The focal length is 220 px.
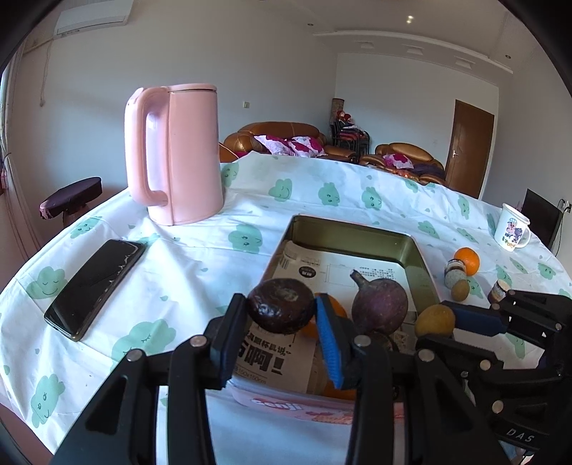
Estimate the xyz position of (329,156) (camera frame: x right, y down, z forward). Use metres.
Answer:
(0.754, -1.344, 3.070)

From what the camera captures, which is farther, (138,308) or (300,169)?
(300,169)

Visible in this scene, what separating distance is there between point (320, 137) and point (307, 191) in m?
3.593

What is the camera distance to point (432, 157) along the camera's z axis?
3009 millimetres

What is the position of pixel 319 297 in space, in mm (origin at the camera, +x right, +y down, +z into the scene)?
(21, 28, 112)

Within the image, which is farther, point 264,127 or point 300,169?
point 264,127

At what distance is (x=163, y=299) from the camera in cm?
18.2

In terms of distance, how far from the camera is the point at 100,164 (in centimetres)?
143.8

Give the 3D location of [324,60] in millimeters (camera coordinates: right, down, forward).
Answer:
(888, -3687, 3156)

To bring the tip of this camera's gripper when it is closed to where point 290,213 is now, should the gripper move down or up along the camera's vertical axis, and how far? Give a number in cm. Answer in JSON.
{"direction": "up", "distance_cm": 8.3}

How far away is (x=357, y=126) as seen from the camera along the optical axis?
3.773 meters

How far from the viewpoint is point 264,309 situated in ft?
0.348

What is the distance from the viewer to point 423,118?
299.7cm

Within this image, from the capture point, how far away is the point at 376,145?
3.834m

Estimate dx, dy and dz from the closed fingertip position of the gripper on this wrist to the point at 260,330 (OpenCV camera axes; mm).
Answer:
(-14, 32, 30)

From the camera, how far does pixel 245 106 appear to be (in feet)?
8.181

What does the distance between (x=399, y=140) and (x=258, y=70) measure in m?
2.927

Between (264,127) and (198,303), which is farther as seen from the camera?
(264,127)

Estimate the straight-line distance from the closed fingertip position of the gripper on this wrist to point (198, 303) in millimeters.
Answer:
91

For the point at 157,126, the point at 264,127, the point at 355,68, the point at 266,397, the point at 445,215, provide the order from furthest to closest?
the point at 355,68
the point at 264,127
the point at 445,215
the point at 157,126
the point at 266,397

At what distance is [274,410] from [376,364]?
0.079 meters

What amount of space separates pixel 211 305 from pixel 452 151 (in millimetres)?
4701

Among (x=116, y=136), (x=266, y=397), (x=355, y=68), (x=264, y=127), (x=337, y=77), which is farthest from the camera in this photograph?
(x=337, y=77)

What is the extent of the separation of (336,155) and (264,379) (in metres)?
3.566

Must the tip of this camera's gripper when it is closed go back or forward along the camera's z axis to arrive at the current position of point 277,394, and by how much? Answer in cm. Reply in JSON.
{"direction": "back", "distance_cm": 4.2}

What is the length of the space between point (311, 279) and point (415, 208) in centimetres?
35.3

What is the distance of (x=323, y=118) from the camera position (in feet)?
12.715
